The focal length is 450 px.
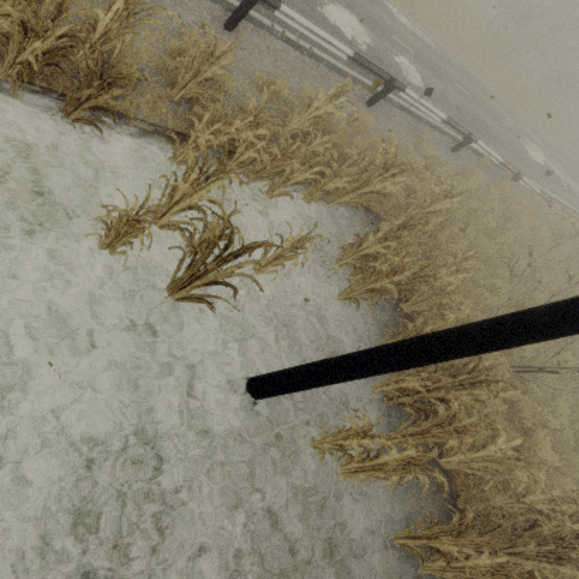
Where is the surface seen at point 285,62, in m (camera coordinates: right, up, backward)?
(-0.09, 5.16, -9.72)

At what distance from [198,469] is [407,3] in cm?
2323

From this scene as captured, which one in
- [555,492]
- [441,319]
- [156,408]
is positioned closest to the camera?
[156,408]

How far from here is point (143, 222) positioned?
4502 millimetres

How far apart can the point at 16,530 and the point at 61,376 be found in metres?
1.30

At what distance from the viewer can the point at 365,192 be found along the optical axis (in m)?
8.64

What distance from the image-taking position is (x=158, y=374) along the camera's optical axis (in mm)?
5244

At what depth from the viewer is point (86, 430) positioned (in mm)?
4486

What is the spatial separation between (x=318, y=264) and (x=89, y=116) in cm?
451

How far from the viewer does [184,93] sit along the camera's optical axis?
251 inches

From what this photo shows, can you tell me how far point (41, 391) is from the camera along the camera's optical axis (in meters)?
4.29

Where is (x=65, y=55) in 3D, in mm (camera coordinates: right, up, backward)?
(-2352, 2456, -4217)

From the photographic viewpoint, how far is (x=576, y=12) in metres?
30.3

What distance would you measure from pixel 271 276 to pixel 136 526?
385 cm

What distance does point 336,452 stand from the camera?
680 cm

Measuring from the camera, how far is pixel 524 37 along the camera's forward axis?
31.2 m

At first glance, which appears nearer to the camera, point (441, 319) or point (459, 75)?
point (441, 319)

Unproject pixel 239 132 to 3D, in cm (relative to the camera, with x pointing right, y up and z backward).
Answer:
(-76, 235, -642)

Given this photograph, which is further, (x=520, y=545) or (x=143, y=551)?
(x=520, y=545)

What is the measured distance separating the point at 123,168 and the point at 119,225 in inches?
67.6

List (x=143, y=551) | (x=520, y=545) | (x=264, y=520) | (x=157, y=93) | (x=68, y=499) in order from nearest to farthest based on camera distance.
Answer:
1. (x=68, y=499)
2. (x=143, y=551)
3. (x=264, y=520)
4. (x=157, y=93)
5. (x=520, y=545)

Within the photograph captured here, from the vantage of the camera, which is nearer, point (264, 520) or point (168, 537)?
point (168, 537)
